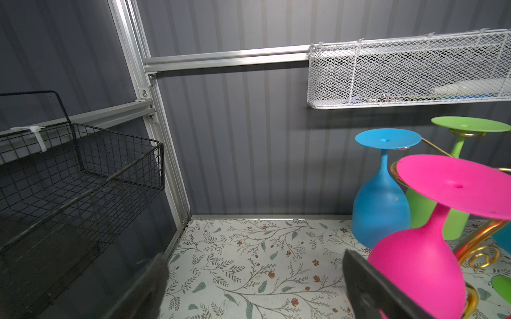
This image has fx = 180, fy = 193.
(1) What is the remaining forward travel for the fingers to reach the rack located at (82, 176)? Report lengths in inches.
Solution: About 8.5in.
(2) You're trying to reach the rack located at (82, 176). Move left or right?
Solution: Hmm, left.
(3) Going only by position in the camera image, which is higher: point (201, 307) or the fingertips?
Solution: In the camera image, the fingertips appear higher than point (201, 307).
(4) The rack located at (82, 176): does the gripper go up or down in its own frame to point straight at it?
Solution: Shift down.
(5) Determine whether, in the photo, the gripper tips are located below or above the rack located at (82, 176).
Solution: The gripper tips appear below the rack located at (82, 176) in the photo.
